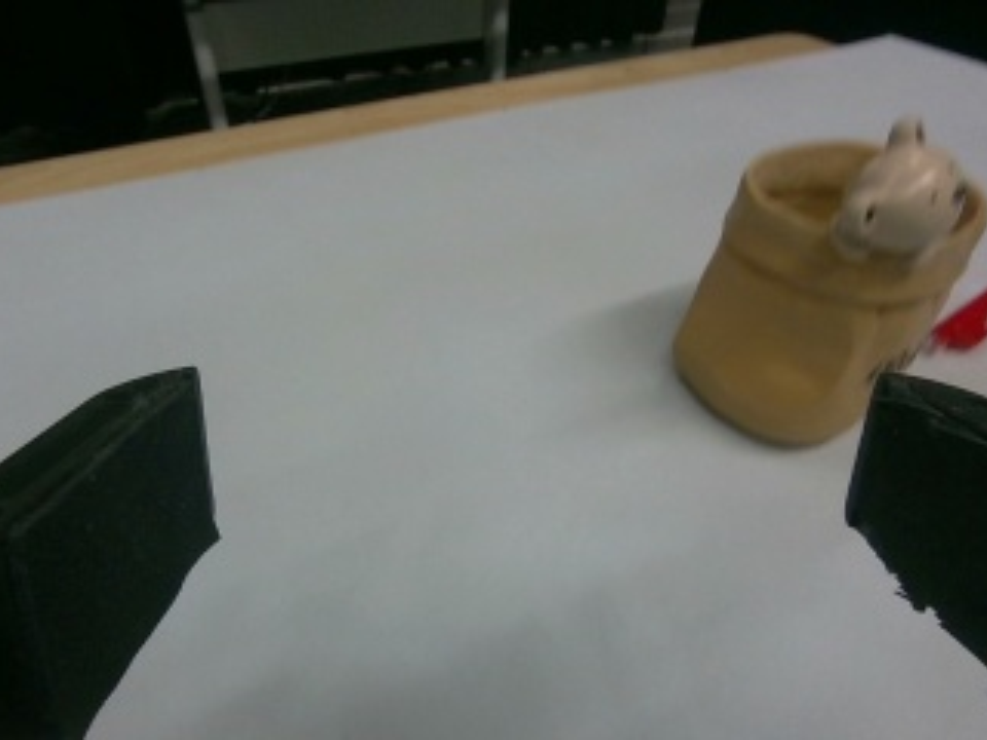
Need the pot at <812, 291>'s length. Give it in centimetres.

10.5

The pot at <812, 291> — how wide is it in reality? Give it in centimetres.

7.4

Guess how far the pot at <812, 291> is from the lens. Give it in centimetres.

19.5

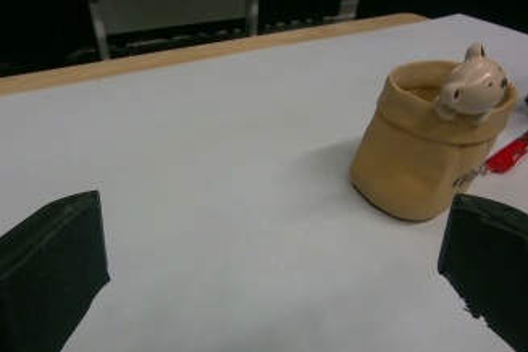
Need the cup at <414, 150>'s length. Give it in centimetres.

10.5

The cup at <414, 150> — how wide is it in reality? Give it in centimetres.

7.1

Guess how far the pen at <511, 150> is from the lens. Give it in centimetres.

27.5

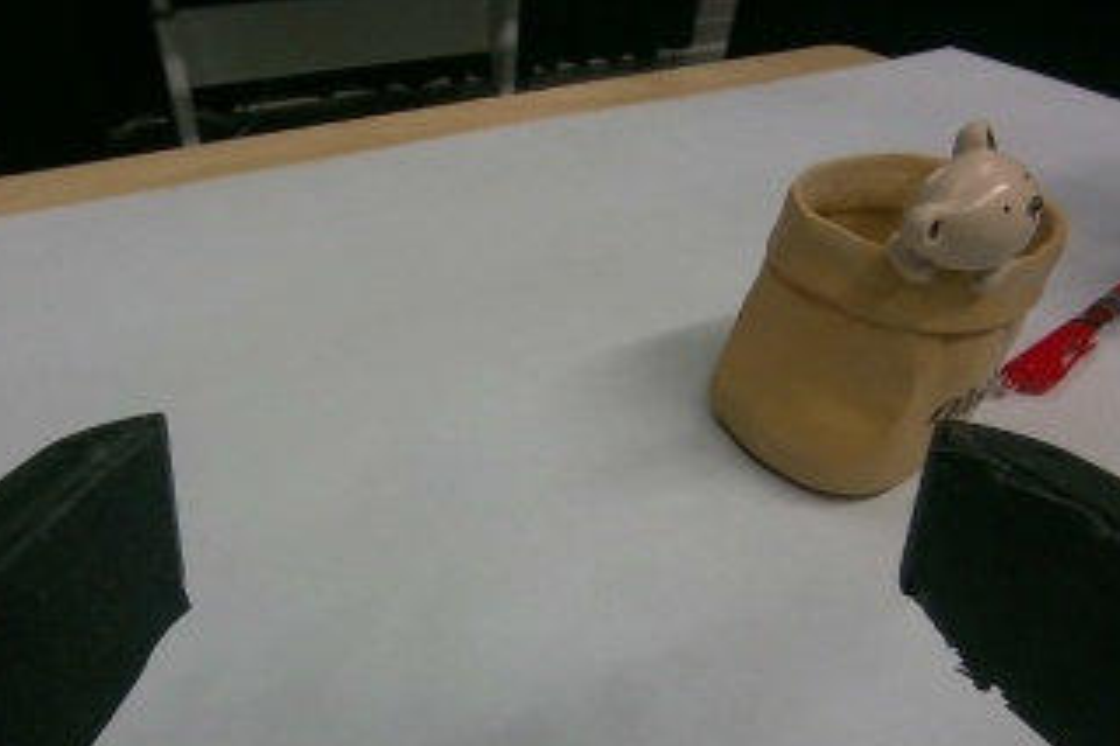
Guess how far the pen at <1086, 327> is from the lens. Give it in centimetres.

28.9

